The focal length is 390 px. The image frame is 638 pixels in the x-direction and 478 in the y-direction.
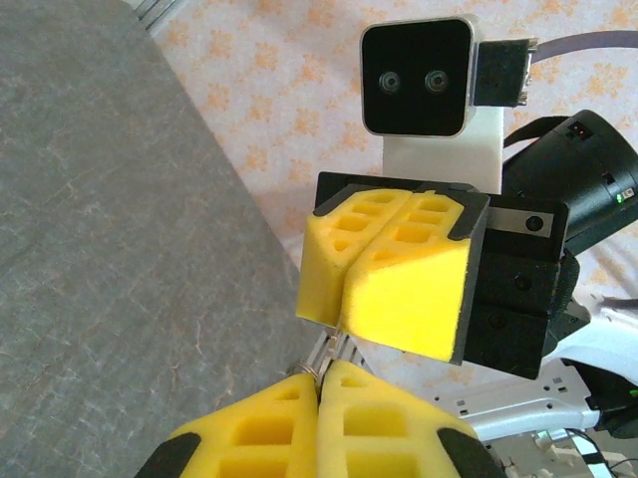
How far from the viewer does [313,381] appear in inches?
3.29

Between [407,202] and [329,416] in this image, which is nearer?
[329,416]

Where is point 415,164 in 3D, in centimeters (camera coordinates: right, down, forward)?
(4.4, -3.3, 17.2)

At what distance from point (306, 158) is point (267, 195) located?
0.361ft

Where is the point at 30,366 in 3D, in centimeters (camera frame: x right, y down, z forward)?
(-21.6, 9.7, 29.6)

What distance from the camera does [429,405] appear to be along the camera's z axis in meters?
0.07

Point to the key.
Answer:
(330, 351)

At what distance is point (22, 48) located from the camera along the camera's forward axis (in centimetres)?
44.5

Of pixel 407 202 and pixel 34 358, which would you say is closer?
pixel 407 202

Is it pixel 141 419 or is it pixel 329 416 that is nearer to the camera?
pixel 329 416

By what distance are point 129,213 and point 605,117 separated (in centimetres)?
70.8

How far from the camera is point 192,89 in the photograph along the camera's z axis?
0.78 m

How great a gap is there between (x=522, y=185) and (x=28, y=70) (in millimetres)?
516

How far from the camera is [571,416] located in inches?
15.58

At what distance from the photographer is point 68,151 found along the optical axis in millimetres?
429

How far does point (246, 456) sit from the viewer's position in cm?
5.9

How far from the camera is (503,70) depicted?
142mm

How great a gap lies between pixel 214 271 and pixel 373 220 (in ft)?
1.49
